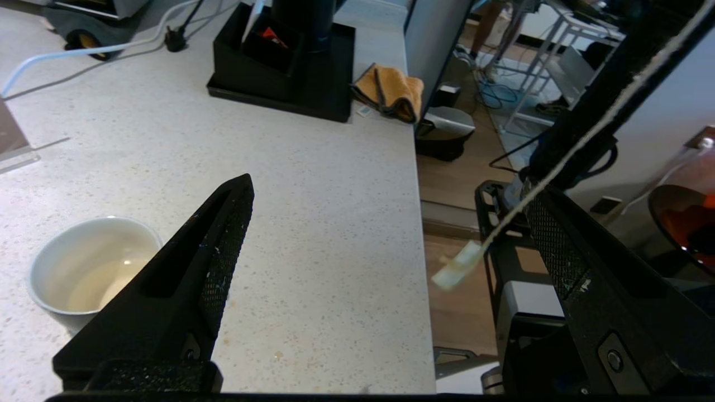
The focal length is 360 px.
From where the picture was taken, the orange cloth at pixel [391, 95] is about 67.9cm away.
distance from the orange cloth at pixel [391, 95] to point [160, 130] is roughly 39.6cm
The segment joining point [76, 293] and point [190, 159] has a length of 23.8cm.
